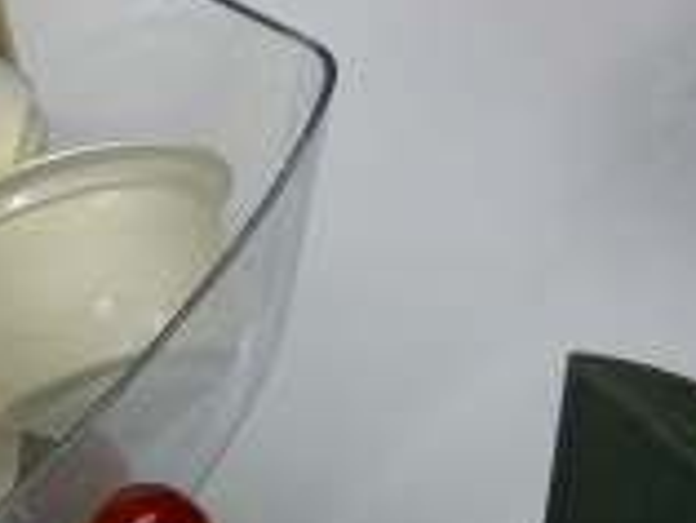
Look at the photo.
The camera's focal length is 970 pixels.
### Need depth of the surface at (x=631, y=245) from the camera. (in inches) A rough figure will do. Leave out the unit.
13

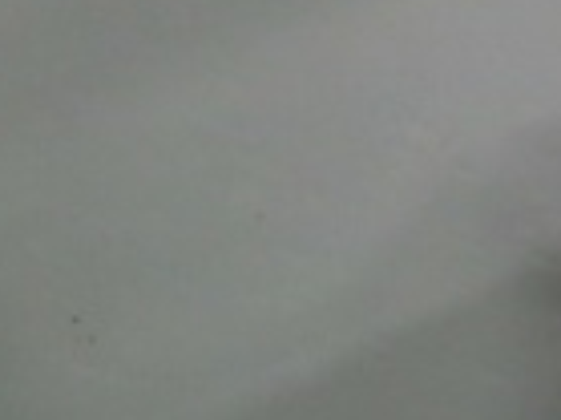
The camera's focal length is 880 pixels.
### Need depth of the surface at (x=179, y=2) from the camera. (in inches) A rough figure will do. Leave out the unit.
5

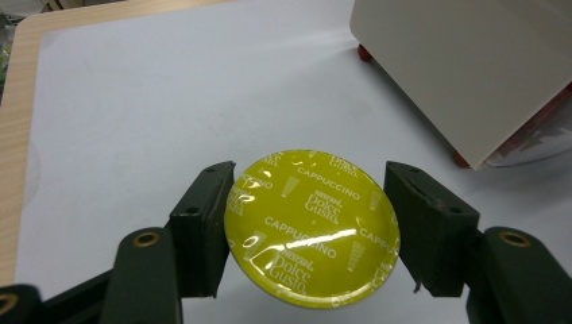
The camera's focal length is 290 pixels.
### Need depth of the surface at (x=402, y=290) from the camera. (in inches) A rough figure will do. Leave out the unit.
6

